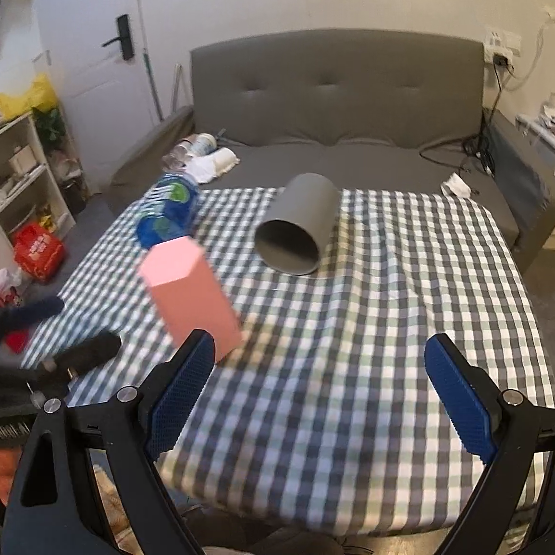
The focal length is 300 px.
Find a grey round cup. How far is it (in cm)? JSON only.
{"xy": [292, 235], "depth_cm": 34.1}
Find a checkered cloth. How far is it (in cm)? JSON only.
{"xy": [322, 425], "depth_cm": 19.1}
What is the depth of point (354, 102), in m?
0.981
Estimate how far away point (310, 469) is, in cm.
16.6
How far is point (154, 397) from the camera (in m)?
0.066
